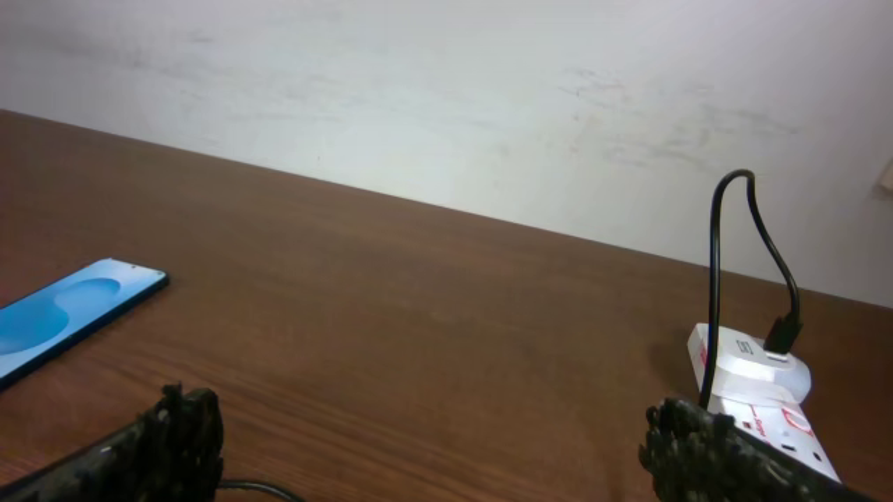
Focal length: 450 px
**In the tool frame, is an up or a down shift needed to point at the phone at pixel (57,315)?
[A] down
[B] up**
[A]

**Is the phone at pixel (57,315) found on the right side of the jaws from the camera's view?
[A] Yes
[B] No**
[B]

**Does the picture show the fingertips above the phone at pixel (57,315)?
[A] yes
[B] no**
[B]

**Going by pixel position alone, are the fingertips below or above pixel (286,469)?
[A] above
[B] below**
[A]

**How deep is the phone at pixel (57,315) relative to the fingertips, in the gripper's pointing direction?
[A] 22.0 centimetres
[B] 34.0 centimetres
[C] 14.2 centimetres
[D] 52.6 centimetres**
[A]

